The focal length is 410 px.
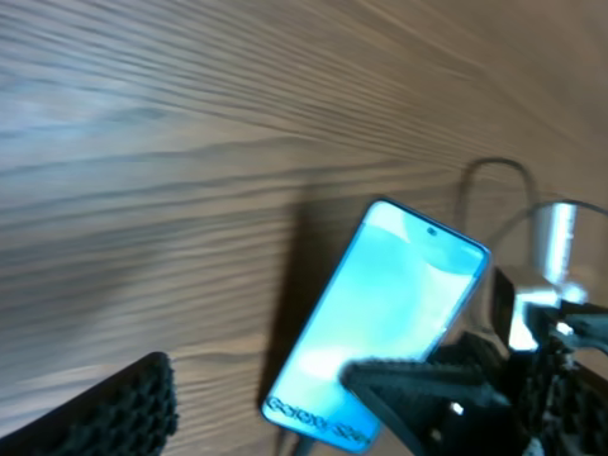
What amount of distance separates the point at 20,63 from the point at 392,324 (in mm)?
212

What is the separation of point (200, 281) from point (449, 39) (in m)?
0.280

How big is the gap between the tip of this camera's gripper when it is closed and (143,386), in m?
0.041

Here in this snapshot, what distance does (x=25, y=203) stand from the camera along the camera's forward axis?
0.168 m

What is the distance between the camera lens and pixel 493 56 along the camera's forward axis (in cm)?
38.7

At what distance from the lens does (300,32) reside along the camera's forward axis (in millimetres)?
238

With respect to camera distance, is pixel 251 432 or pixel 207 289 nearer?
pixel 207 289

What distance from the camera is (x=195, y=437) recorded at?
235 millimetres

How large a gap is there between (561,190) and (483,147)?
273mm

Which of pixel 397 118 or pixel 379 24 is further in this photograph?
pixel 397 118

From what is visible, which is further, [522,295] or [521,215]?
[521,215]

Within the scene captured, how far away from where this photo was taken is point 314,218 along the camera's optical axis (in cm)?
26.8

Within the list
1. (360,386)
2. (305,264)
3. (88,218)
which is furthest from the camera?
(305,264)

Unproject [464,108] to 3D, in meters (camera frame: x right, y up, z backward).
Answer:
(0.148, 0.110, -0.367)

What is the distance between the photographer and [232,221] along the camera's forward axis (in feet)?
0.751

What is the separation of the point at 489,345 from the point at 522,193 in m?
0.282

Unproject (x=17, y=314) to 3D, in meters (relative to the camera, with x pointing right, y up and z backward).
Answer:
(-0.113, -0.034, -0.172)

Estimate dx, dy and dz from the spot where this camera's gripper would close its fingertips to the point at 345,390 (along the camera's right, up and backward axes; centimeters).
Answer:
(1.8, -6.7, -15.9)

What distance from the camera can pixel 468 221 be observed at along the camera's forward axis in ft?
1.321

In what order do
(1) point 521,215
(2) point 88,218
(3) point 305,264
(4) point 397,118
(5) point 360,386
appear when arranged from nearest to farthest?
1. (2) point 88,218
2. (5) point 360,386
3. (3) point 305,264
4. (4) point 397,118
5. (1) point 521,215

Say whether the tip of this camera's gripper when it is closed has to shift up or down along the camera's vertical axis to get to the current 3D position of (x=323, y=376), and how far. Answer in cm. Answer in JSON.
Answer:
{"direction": "down", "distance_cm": 5.7}

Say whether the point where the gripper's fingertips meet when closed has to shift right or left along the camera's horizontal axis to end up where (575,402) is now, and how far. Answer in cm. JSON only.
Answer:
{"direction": "right", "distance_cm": 4.3}

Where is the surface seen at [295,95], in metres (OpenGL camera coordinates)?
(-0.004, 0.078, -0.243)

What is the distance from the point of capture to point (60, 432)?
0.063m

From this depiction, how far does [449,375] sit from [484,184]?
24.8 centimetres

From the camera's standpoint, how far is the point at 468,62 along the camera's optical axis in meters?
0.360
